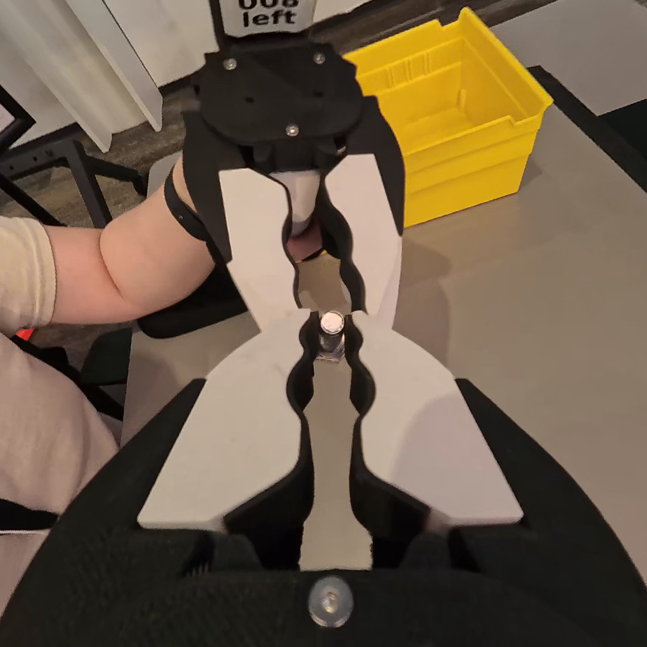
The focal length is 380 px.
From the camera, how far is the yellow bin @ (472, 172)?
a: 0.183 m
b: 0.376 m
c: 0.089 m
b
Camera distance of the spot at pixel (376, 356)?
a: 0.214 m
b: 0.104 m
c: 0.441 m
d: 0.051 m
b
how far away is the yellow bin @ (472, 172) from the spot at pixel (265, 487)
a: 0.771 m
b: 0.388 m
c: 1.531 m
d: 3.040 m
b
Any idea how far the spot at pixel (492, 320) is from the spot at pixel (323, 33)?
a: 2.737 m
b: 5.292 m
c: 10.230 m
a
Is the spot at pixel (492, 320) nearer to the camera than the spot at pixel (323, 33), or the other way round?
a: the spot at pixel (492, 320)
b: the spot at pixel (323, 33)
a
